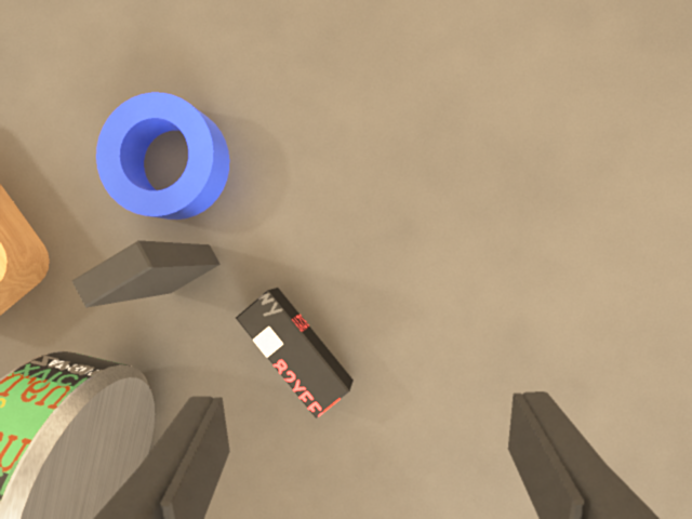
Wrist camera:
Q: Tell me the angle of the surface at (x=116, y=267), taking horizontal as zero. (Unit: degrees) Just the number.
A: 0
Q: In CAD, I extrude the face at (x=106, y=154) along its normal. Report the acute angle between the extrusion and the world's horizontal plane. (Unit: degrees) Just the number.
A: 90
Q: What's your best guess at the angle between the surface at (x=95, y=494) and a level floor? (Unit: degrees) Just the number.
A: 90
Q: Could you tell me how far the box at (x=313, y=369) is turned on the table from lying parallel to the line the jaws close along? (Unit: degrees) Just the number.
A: 52
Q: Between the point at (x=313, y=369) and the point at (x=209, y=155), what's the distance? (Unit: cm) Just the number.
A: 10
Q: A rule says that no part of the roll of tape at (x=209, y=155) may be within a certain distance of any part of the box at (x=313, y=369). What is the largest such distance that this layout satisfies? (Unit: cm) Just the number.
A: 5
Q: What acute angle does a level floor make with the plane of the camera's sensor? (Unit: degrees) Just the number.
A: 6
